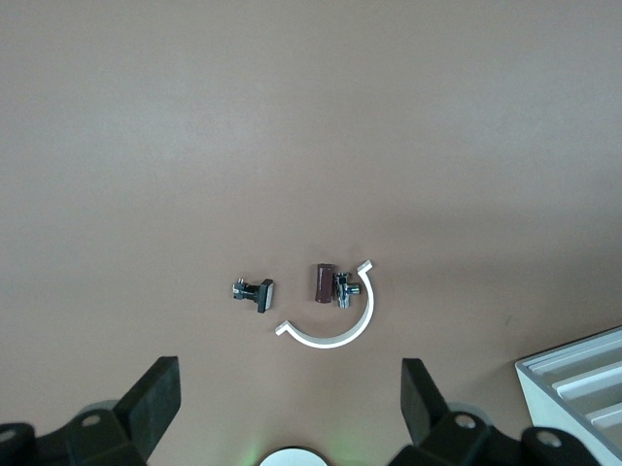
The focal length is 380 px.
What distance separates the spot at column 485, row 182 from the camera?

0.611 m

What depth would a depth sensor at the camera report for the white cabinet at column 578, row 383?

0.577 m

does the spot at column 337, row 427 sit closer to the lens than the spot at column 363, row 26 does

no

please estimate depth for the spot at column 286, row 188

0.611 m

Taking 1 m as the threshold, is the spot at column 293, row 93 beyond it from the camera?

no

